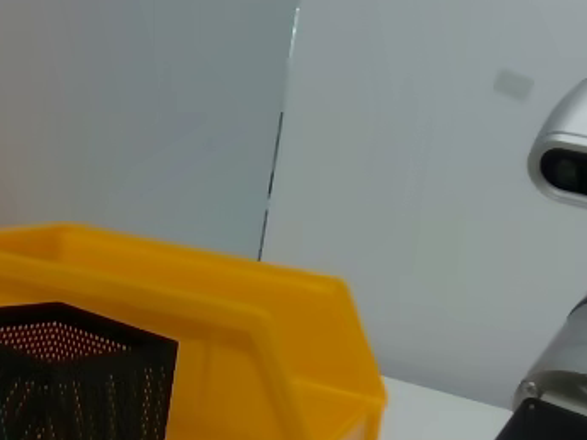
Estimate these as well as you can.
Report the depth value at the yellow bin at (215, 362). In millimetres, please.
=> 462 mm.
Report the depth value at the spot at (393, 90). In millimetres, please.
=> 930 mm.
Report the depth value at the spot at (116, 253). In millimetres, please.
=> 615 mm.
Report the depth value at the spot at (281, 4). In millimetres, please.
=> 918 mm.
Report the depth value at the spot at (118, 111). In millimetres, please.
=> 720 mm.
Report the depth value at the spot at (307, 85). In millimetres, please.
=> 954 mm.
